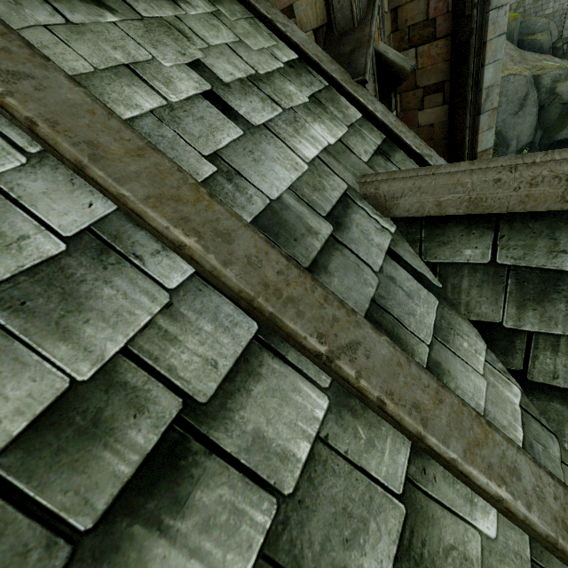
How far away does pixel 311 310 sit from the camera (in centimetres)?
224

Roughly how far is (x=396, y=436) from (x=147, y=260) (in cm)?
228

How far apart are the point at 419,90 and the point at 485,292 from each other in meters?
6.85

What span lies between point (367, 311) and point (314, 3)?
586 centimetres

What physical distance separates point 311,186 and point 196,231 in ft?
5.19

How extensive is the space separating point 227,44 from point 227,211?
2878mm

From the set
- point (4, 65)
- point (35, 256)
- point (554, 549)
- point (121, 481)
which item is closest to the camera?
point (121, 481)

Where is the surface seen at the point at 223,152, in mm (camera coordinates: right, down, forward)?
(-593, -1285, 2770)

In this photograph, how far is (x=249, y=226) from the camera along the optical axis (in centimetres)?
234

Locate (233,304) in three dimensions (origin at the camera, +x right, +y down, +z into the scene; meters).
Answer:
(-0.37, 0.15, 2.10)

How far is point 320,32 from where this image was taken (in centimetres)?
537

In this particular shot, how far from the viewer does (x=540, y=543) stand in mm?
2377

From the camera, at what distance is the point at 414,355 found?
2711mm

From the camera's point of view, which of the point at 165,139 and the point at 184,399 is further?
the point at 165,139

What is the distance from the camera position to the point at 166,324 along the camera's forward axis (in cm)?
184

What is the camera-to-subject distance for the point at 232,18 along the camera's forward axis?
407 cm

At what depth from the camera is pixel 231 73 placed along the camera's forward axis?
3416 mm

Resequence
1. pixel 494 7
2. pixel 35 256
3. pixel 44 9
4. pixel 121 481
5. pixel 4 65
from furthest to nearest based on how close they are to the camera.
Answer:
1. pixel 494 7
2. pixel 44 9
3. pixel 4 65
4. pixel 35 256
5. pixel 121 481

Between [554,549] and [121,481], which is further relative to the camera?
[554,549]

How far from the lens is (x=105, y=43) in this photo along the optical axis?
8.83 feet

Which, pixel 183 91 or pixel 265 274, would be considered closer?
pixel 265 274

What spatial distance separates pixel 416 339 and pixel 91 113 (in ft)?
11.1

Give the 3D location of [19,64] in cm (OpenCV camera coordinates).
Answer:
(-191, -159, 206)
